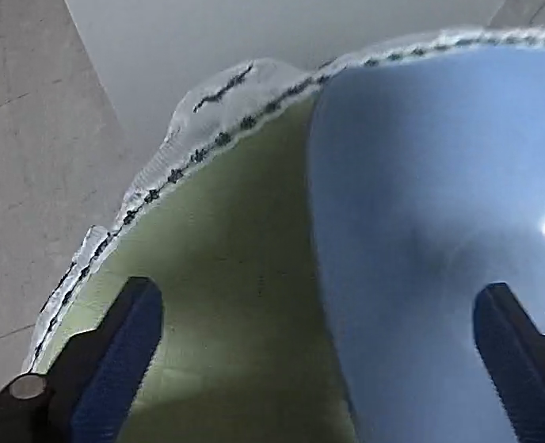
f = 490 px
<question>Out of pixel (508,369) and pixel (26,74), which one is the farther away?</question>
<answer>pixel (26,74)</answer>
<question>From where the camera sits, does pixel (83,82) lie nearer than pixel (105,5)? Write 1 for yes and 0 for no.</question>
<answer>0</answer>
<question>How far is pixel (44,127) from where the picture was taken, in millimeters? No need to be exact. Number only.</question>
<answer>1172</answer>
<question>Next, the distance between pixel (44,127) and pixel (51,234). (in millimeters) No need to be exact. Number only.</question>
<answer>283</answer>
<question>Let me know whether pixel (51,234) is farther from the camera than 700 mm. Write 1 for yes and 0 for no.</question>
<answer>1</answer>
